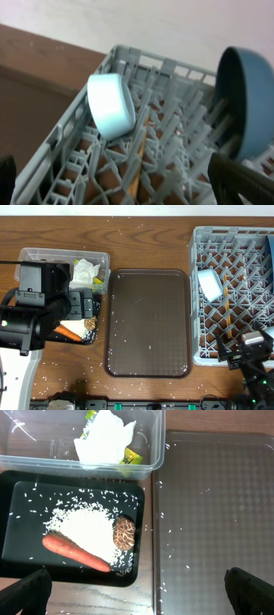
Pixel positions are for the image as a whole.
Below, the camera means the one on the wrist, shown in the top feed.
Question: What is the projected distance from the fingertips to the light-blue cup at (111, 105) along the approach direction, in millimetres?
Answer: 172 mm.

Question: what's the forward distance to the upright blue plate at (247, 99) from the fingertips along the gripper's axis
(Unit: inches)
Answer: I'd say 5.9 in.

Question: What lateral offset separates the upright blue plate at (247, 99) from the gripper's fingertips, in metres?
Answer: Looks like 0.174 m to the right.

